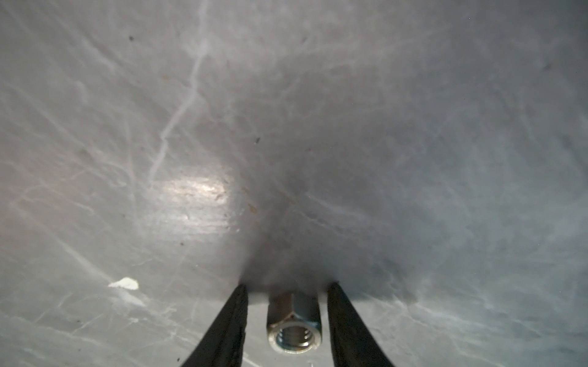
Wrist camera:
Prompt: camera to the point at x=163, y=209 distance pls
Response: 80mm

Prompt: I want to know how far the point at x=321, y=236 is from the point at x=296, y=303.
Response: 31mm

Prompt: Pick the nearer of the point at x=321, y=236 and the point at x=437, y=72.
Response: the point at x=437, y=72

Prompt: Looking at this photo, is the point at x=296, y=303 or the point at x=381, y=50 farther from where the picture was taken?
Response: the point at x=296, y=303

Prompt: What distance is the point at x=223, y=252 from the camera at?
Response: 87mm

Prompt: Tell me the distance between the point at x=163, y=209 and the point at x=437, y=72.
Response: 104mm

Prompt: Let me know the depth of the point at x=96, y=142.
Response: 70mm

